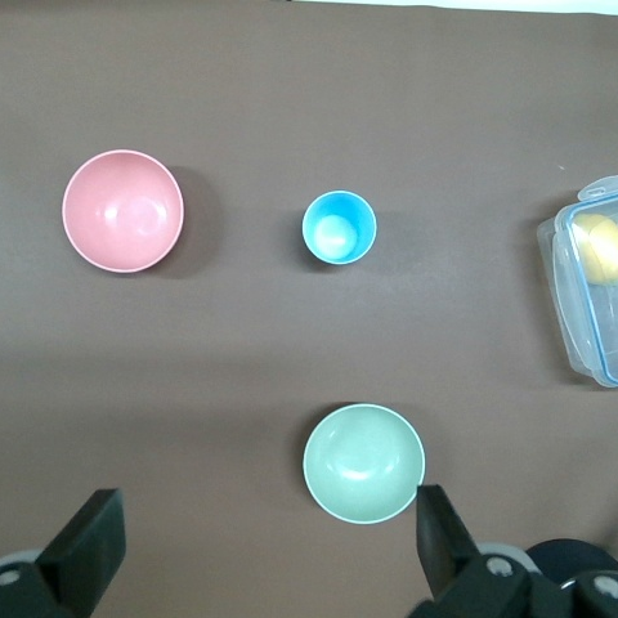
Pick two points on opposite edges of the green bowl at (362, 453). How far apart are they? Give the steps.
Actual size ≈ 13.4 cm
Edge pixels: (337, 516), (391, 409)
Size in pixels = √((391 − 337)² + (516 − 409)²) = 120 px
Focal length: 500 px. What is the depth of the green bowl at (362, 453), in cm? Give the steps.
Depth = focal length × actual size ÷ size in pixels = 500 × 13.4 ÷ 120 = 55.8 cm
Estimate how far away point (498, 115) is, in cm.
59.1
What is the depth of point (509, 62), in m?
0.590
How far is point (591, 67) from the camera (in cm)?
58.9
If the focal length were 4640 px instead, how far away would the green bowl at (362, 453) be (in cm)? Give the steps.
Depth = focal length × actual size ÷ size in pixels = 4640 × 13.4 ÷ 120 = 518.1 cm
